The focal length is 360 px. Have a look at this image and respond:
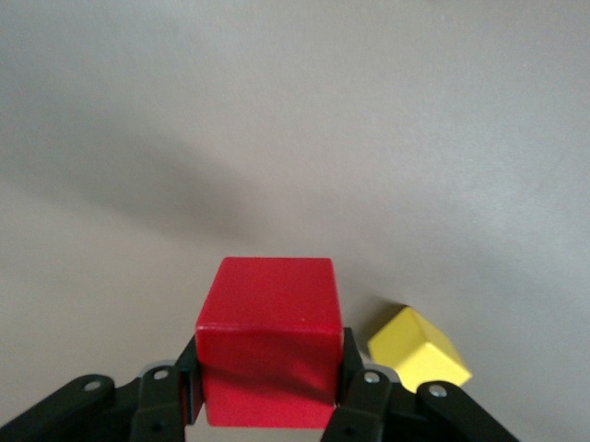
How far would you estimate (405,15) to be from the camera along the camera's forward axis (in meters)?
0.234

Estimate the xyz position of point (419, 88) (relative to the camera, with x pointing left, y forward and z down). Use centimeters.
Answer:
(-8.5, 24.8, -9.5)

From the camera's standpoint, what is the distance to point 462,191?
27.1 cm

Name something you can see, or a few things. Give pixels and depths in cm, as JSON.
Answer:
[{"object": "yellow cube", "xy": [420, 349], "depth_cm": 25.6}, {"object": "red cube", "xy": [268, 342], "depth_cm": 11.8}]

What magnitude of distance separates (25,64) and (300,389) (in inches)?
11.01

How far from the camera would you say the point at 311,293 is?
5.30 inches

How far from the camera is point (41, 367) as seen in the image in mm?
324

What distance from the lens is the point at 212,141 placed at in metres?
0.260

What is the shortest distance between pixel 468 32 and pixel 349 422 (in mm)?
253

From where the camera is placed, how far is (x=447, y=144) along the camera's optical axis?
0.853 ft

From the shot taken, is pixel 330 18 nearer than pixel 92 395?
No

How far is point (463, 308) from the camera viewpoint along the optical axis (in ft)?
0.994

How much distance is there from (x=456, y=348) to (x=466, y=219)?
4.78 inches

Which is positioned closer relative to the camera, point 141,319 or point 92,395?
point 92,395

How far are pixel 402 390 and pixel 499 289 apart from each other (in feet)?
0.745

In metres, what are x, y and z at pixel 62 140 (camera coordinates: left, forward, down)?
(0.173, 0.260, -0.062)

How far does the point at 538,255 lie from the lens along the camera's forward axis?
11.31 inches

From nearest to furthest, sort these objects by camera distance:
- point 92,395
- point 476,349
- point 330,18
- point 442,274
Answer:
point 92,395, point 330,18, point 442,274, point 476,349
